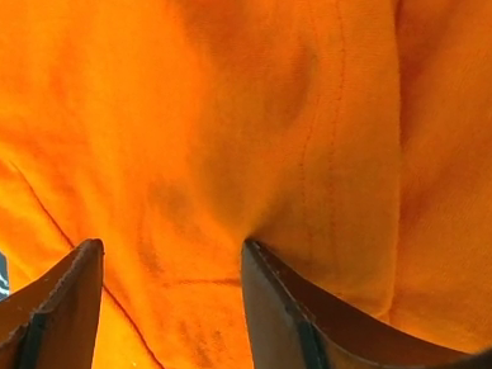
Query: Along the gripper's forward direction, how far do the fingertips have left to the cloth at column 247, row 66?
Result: 0.8 in.
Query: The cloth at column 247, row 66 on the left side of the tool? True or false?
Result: False.
